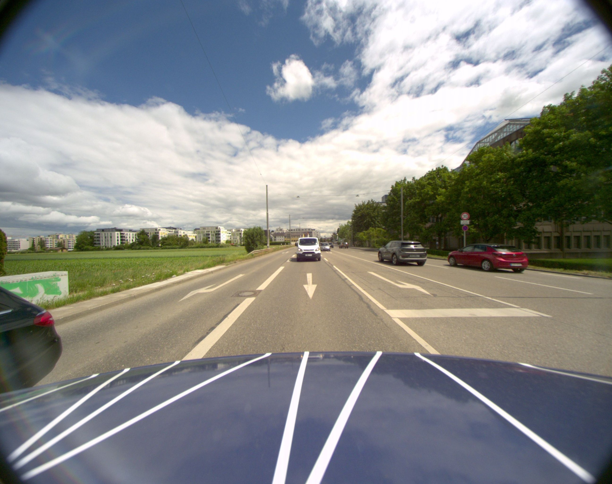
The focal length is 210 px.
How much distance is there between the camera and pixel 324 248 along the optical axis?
37.5m

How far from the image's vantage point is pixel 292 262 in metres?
17.4

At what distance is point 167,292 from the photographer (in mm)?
7419

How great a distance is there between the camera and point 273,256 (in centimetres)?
2427

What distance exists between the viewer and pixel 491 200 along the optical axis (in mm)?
20444

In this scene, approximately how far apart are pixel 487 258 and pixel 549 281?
233 cm

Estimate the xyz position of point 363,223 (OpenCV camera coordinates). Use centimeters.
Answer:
(1705, -620, 6513)

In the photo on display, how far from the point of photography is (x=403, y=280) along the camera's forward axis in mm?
9005

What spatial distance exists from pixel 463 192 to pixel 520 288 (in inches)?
685

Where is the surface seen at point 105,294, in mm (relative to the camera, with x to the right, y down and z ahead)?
(-6202, 1547, 6613)

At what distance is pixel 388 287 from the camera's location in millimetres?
7569

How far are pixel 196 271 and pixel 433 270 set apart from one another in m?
13.2

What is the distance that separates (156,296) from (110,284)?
1069 centimetres

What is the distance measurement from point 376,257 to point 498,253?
1270 cm

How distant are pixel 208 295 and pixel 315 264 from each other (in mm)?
9819

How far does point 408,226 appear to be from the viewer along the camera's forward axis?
98.3 ft

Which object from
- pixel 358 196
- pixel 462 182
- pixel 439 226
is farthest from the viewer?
pixel 358 196

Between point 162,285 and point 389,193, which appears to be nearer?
point 162,285

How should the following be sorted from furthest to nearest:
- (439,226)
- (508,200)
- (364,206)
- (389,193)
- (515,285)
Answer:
(364,206)
(389,193)
(439,226)
(508,200)
(515,285)

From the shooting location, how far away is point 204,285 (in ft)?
28.1

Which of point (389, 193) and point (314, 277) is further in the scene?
point (389, 193)

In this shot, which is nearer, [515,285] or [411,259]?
[515,285]

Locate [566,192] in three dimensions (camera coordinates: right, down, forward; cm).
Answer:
(1892, -376, 1571)
